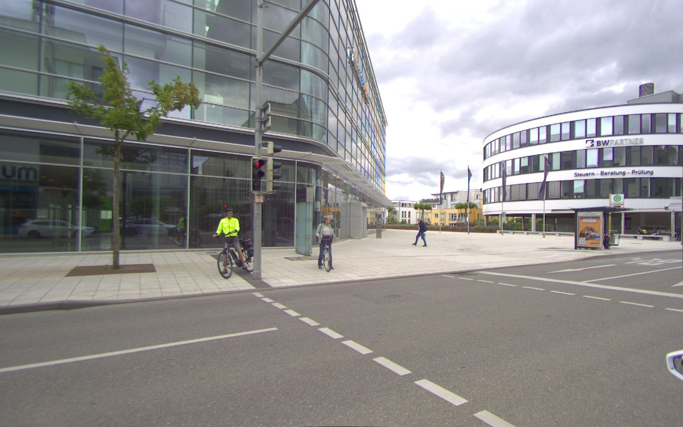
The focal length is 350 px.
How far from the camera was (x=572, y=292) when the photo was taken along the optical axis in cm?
759

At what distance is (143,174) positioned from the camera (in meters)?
13.7

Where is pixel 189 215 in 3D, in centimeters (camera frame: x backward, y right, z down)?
(-1468, -649, -1)

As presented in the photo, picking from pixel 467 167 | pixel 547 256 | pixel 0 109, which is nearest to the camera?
pixel 0 109

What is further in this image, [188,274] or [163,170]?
[163,170]

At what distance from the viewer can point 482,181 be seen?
2373 inches

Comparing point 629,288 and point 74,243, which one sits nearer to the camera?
point 629,288

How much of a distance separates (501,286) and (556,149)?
4627cm

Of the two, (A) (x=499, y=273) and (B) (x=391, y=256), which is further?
(B) (x=391, y=256)

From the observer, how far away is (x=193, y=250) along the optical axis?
14385mm

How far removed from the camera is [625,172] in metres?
42.2

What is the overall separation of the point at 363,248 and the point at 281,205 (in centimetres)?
2518

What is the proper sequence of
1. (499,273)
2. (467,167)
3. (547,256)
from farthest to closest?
1. (467,167)
2. (547,256)
3. (499,273)

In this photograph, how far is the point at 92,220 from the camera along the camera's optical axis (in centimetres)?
1291

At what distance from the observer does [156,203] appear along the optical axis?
1409cm

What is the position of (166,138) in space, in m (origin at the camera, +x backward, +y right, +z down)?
(-13.33, -6.77, -2.82)

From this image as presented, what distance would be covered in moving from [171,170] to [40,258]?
5.19 m

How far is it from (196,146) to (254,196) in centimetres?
702

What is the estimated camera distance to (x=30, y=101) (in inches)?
473

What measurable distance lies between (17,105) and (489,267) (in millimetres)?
17052

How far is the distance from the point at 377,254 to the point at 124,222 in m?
10.1

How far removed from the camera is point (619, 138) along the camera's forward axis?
42.5 meters

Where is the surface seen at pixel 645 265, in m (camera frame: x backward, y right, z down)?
(-12.43, 10.69, 1.68)
